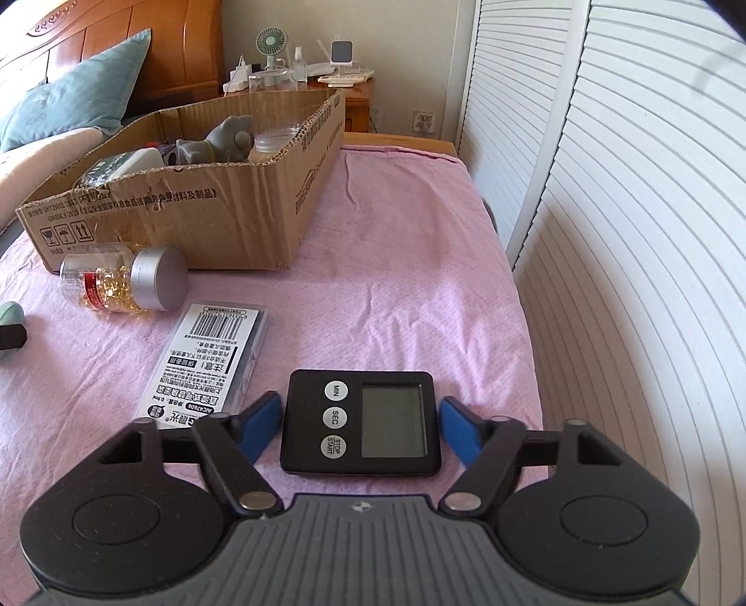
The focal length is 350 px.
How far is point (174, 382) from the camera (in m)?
0.153
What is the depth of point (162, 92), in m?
0.834
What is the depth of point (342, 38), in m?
0.899
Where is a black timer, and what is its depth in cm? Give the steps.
Location: (360, 422)
Endpoints: (283, 421), (438, 424)
Span in the image = √((438 − 283)² + (424 − 421)²) = 155 px
True span ≈ 6.1 cm
Depth = focal length × true span ÷ span in the image = 350 × 6.1 ÷ 155 = 13.8 cm
